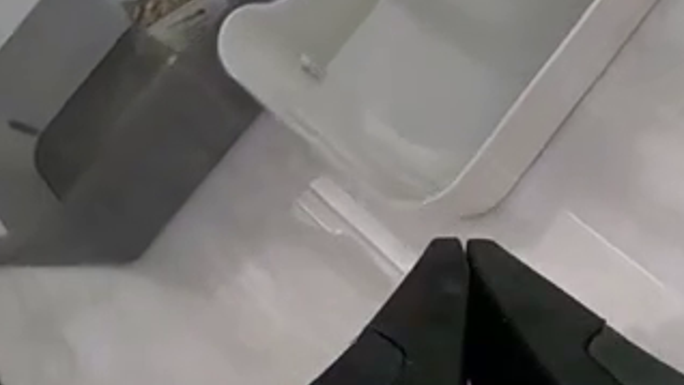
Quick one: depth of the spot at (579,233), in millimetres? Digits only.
312
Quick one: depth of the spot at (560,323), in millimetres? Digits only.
75
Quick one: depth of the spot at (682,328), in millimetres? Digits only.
285
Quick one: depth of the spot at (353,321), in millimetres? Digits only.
352
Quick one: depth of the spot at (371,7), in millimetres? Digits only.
377
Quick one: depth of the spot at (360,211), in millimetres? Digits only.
364
